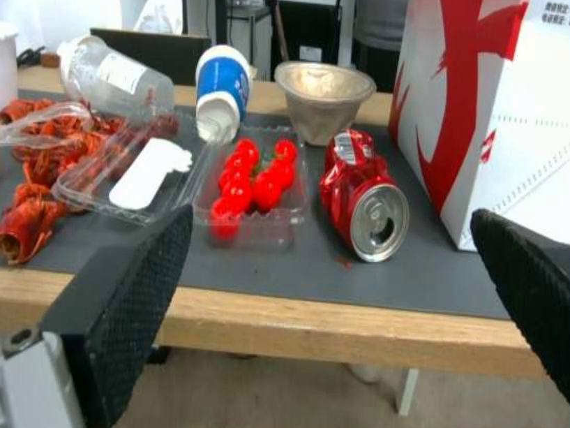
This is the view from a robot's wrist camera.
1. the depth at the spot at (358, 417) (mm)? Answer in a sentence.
The depth of the spot at (358, 417) is 1069 millimeters.
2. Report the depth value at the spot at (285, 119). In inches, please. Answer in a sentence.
The spot at (285, 119) is at a depth of 23.7 inches.
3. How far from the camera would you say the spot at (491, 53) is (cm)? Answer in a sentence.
The camera sees the spot at (491, 53) at a depth of 26.1 centimeters.
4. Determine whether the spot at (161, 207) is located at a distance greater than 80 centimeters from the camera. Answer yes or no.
no
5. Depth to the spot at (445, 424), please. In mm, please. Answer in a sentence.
Looking through the camera, the spot at (445, 424) is about 1066 millimeters away.
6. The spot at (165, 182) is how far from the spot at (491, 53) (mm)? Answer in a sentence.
The distance separating the spot at (491, 53) and the spot at (165, 182) is roughly 313 millimeters.
